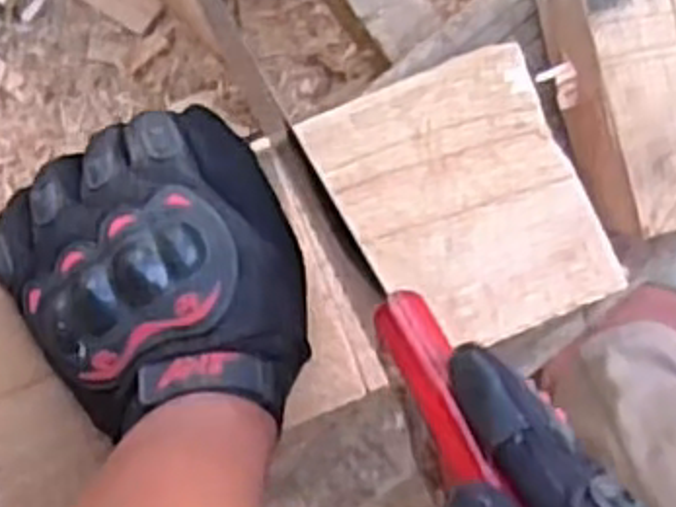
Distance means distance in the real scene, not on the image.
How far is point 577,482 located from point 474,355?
4.6 centimetres

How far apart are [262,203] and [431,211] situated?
76 mm

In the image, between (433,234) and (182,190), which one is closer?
(182,190)

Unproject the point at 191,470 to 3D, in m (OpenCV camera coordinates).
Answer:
(-0.048, 0.070, 0.377)

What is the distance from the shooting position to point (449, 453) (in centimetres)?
37.0

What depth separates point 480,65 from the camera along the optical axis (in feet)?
1.648

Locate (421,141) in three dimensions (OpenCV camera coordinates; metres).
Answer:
(0.035, -0.049, 0.503)

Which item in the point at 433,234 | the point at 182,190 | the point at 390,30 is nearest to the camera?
the point at 182,190

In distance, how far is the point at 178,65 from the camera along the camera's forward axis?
131.2 centimetres

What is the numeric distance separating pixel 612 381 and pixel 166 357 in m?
0.595

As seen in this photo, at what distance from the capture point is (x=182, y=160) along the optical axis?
18.39 inches

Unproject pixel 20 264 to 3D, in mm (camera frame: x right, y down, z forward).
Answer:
(-132, 5, 471)

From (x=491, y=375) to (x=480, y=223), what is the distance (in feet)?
0.527

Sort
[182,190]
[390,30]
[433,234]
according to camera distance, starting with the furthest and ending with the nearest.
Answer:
[390,30], [433,234], [182,190]

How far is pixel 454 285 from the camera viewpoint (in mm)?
510

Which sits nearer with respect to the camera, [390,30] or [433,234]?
[433,234]

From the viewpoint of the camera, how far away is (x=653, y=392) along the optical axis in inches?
37.43

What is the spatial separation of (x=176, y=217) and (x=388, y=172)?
10.1cm

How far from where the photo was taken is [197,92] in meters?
1.276

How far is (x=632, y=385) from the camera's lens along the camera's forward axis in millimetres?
961

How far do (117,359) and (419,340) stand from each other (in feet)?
0.444

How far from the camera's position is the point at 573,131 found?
54.6 centimetres
